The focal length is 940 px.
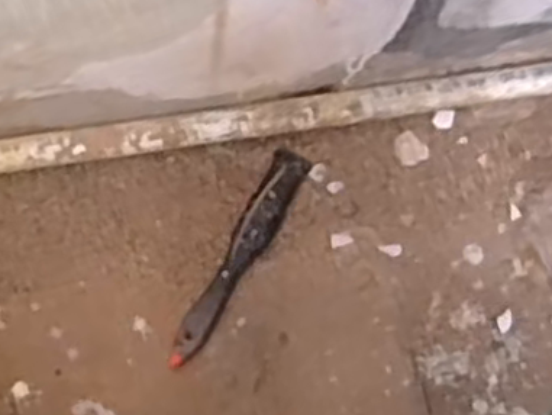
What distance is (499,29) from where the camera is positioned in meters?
0.620

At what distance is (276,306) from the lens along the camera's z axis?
661 mm

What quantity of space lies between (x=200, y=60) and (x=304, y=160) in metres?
0.139

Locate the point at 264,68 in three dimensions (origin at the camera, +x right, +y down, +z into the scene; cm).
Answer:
(-0.8, -8.8, 60.8)

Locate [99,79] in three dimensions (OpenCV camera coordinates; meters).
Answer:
(-0.109, -0.079, 0.581)

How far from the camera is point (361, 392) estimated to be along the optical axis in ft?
2.117

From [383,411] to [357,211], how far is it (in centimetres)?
14.3

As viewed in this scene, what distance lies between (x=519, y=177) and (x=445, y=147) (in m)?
0.061

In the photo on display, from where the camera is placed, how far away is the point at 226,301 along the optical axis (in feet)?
2.155

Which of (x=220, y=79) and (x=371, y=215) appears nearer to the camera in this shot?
(x=220, y=79)

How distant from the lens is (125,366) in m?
0.645

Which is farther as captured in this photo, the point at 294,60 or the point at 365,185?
the point at 365,185

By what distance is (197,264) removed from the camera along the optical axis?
66.9 centimetres

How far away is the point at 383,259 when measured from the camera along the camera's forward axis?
0.679 meters

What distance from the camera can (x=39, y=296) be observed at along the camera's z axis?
25.77 inches

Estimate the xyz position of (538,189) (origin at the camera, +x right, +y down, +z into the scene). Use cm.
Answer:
(19.4, -1.3, 71.2)

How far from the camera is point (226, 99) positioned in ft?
2.093

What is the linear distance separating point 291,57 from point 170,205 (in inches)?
5.92

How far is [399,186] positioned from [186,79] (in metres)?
0.188

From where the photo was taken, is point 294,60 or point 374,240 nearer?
point 294,60
